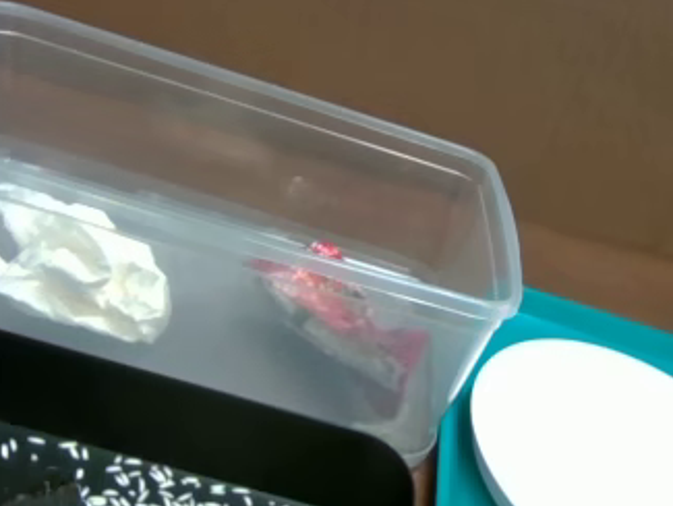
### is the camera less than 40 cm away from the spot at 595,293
no

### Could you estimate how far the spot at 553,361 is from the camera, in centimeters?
39.2

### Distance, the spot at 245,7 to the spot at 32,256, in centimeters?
34.5

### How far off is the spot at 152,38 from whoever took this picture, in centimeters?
58.6

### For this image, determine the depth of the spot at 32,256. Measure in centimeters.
28.8

